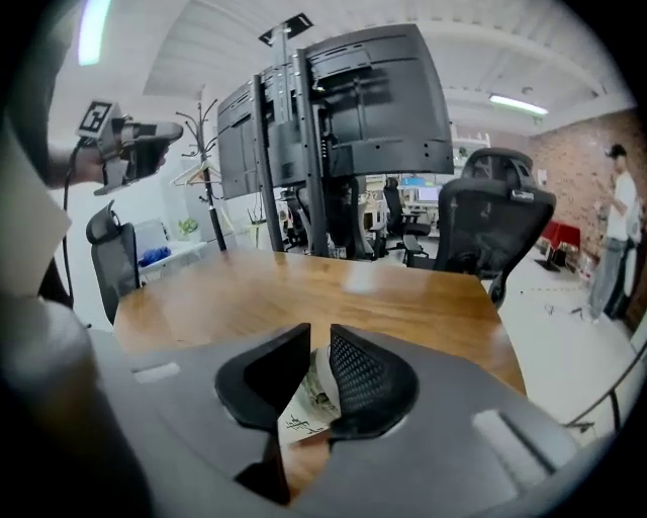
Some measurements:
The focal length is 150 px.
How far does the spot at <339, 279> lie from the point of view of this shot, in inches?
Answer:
13.4 inches
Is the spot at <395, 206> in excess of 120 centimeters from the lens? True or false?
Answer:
True
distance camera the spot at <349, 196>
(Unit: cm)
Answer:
91.2 centimeters
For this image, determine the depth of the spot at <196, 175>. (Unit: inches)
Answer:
26.9 inches
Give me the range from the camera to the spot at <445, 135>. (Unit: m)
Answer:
0.317 meters
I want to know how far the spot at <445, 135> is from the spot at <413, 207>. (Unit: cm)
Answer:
224.0 centimeters
